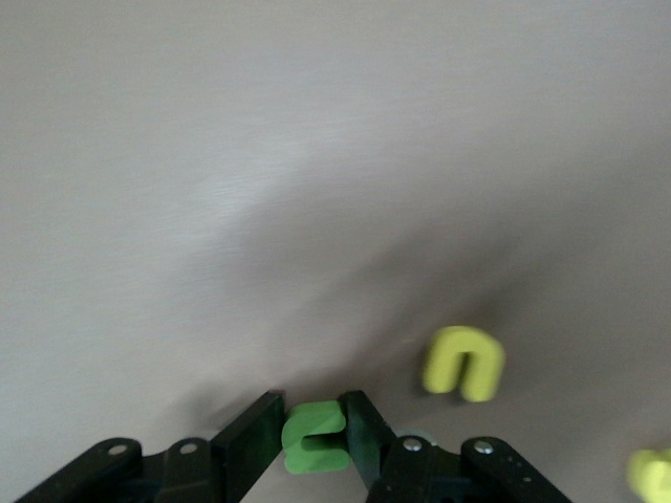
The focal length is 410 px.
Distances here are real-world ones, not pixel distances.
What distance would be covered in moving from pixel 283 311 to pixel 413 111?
8.5 cm

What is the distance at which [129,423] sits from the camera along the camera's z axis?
152mm

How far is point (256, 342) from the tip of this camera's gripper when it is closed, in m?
0.04

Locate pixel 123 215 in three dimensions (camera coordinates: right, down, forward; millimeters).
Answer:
(-78, -15, 145)

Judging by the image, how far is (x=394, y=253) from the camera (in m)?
0.15

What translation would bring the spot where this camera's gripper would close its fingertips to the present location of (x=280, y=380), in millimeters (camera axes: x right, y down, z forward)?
(-11, -16, -14)

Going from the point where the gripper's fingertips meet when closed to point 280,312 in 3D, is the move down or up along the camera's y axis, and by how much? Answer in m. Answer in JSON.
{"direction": "up", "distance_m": 0.042}

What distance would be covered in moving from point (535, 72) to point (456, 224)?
5.9cm

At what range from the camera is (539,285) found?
0.15 meters

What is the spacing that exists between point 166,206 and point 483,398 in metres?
0.13

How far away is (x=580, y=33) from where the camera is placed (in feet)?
0.46

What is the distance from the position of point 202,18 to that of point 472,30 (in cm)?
9.3

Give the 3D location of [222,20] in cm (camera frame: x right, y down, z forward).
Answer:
(-4.0, -8.2, 13.9)

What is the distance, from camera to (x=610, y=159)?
0.469 ft

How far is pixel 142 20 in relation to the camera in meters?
0.14

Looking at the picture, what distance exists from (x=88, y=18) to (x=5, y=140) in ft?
0.17

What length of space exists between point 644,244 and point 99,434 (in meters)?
0.21

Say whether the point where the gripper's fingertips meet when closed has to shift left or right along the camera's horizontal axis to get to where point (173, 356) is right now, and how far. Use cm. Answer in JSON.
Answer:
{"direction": "left", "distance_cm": 5.1}

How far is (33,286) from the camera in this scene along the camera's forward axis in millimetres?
148

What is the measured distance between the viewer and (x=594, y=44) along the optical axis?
139 millimetres

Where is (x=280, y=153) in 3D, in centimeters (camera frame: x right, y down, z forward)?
(-2.1, -3.6, 14.3)

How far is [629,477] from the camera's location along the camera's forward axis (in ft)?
0.50
